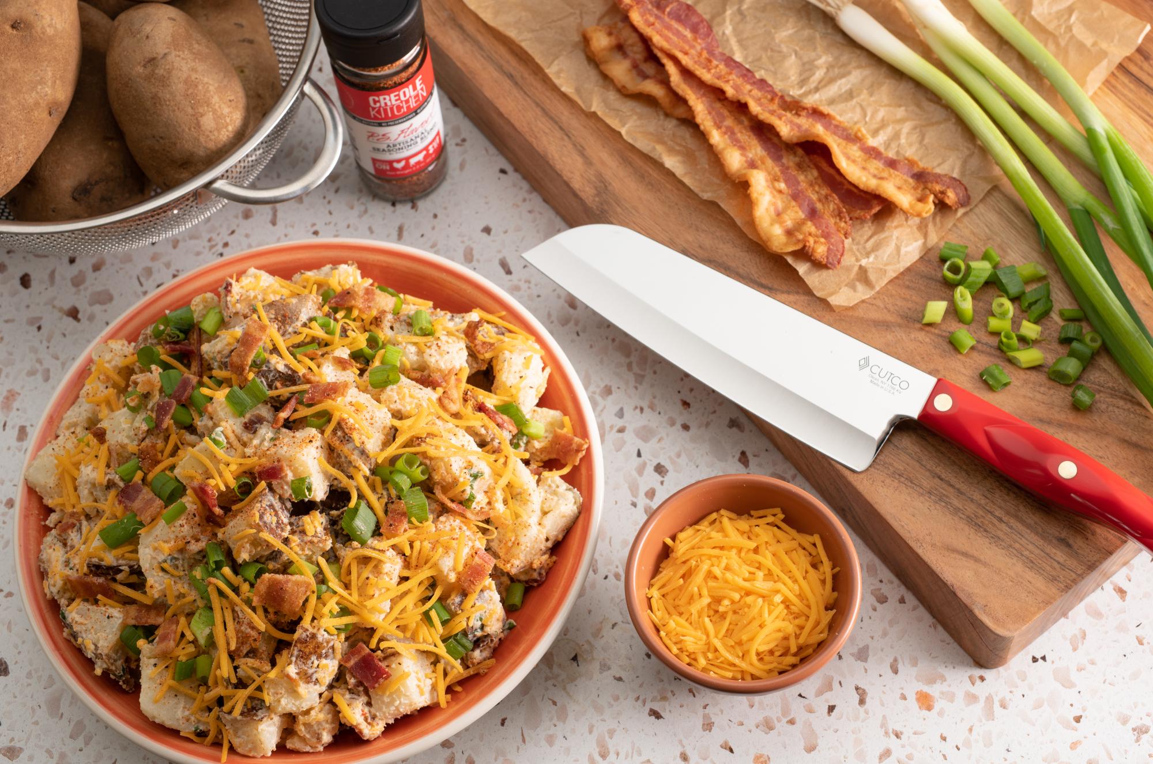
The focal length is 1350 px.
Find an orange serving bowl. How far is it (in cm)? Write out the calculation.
Position in the image: (742, 502)
Opposite edges: (632, 546), (860, 587)
Size in pixels = sqrt((860 - 632)^2 + (587 - 546)^2) = 232 px
Actual size ≈ 9.7 cm
Distance from the camera = focal length * actual size / size in pixels = 1350 * 9.7 / 232 = 56.4 cm
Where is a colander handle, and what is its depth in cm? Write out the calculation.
Position in the image: (311, 173)
Opposite edges: (244, 203), (339, 117)
Size in pixels = sqrt((339 - 244)^2 + (203 - 117)^2) = 128 px
Actual size ≈ 5.8 cm
Distance from the camera = focal length * actual size / size in pixels = 1350 * 5.8 / 128 = 61.2 cm
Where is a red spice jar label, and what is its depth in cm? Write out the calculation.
Position in the image: (394, 124)
Opposite edges: (361, 165), (433, 78)
Size in pixels = sqrt((433 - 361)^2 + (165 - 78)^2) = 113 px
Actual size ≈ 5.4 cm
Distance from the camera = focal length * actual size / size in pixels = 1350 * 5.4 / 113 = 64.5 cm
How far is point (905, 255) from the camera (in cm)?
65.3
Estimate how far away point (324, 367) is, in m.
0.55
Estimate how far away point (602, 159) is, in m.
0.68
